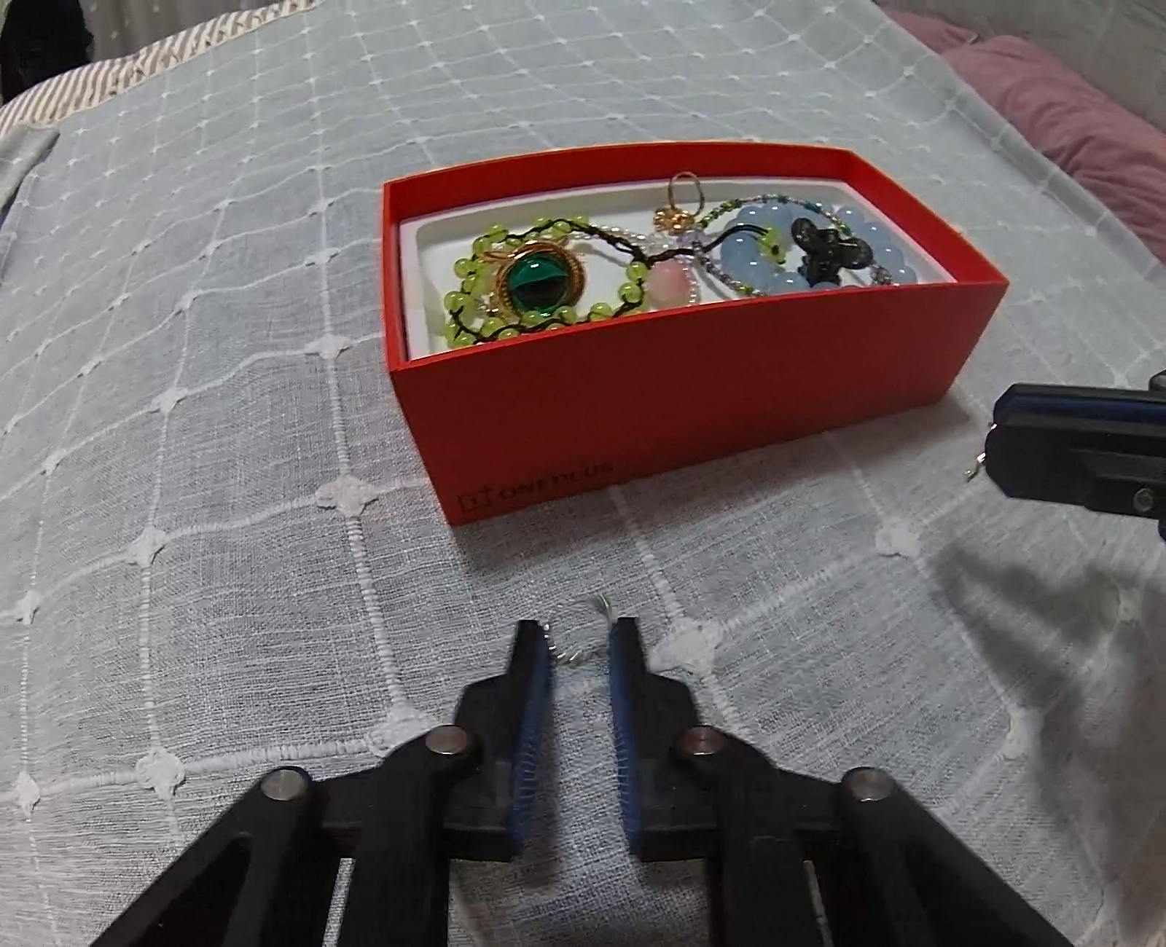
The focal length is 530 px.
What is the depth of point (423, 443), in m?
0.107
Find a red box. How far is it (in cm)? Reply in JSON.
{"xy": [592, 406], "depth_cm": 11.3}
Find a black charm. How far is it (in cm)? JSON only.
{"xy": [831, 251], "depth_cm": 12.6}
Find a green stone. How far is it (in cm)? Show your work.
Position in the image: (536, 280)
Edge pixels: (506, 283), (570, 283)
Size in pixels = 570 − 506 = 64 px
Actual size ≈ 1.5 cm
Depth = focal length × actual size ÷ size in pixels = 530 × 1.5 ÷ 64 = 12.4 cm
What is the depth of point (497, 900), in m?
0.083
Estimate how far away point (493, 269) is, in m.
0.125
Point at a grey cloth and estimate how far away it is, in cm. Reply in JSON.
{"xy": [237, 580], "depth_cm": 11.9}
